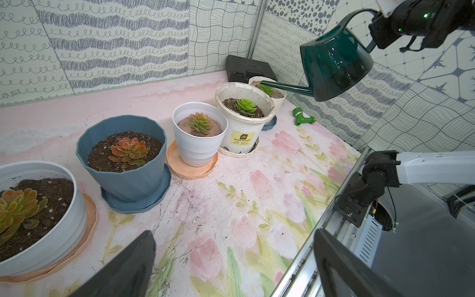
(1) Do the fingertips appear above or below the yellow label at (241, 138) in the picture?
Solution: below
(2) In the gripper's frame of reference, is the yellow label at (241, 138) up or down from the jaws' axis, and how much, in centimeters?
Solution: down: 10.5 centimetres
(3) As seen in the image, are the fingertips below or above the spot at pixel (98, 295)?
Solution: above
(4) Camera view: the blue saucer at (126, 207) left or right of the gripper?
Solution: left
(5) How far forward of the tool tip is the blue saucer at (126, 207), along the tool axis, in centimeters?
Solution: 18.2 centimetres
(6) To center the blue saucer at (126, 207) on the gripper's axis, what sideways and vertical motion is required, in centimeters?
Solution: left: 21.6 centimetres and down: 16.8 centimetres
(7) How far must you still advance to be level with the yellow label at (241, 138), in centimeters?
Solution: 35.3 centimetres
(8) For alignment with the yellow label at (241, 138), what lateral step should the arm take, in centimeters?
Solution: right: 2.0 centimetres
